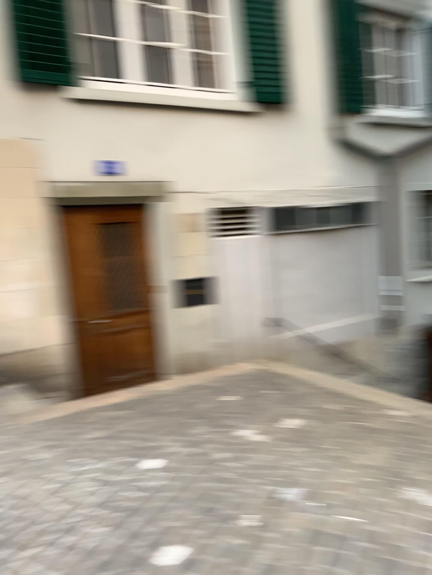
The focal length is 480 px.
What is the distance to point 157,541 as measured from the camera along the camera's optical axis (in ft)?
6.77

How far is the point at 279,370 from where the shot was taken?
15.6 feet

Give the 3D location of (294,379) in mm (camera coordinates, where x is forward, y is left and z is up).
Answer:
(4340, -719, -890)

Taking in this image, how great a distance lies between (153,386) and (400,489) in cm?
250

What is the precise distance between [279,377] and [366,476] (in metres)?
2.01

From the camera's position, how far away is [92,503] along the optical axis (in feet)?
7.78

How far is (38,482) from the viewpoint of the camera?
2600mm

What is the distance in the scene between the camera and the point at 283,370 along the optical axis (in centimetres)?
473

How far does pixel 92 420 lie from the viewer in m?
3.52

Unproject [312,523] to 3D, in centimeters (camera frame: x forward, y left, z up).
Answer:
(209, -43, -106)

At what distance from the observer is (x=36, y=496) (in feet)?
8.09

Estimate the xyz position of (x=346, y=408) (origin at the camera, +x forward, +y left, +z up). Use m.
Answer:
(3.47, -0.95, -0.92)

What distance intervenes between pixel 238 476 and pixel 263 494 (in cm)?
22

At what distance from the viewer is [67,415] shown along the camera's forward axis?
12.0 feet

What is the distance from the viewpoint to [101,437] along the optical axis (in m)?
3.16

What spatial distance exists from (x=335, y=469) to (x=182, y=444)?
943mm
